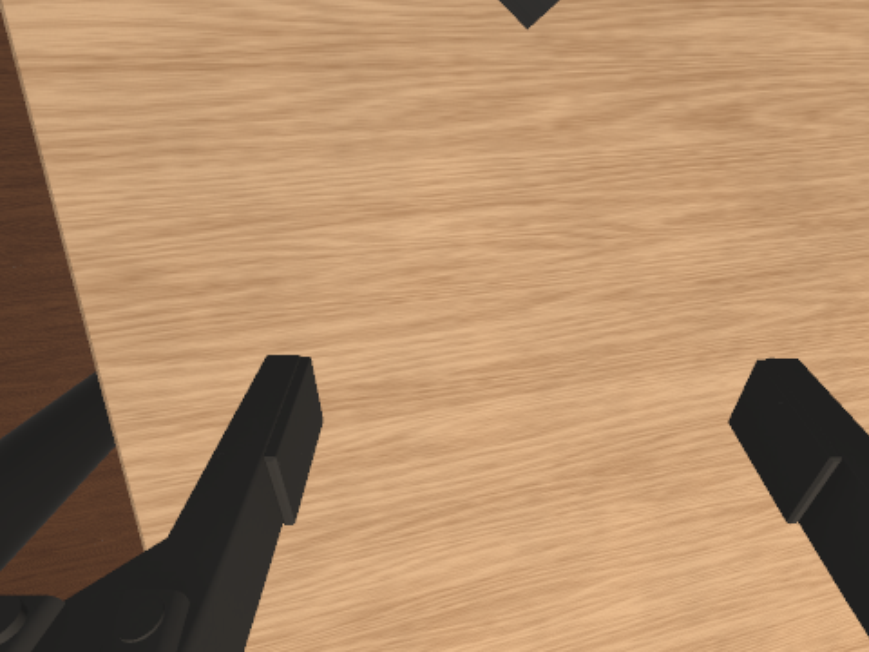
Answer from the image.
Would you say point (417, 120) is left or right of the gripper?
left
depth from camera for point (55, 31)
I need it in inches. Roughly is fine. Leave out the unit.
6
Please say if point (616, 149) is on the left or right of the tool.
right
How far across, left or right, is point (55, 31) from the jaws in inches? Roughly is fine.
left: 5
I need the approach-axis distance from the fingertips to point (616, 149). I need it in inches. Roughly is fine. Leave out the unit.
5
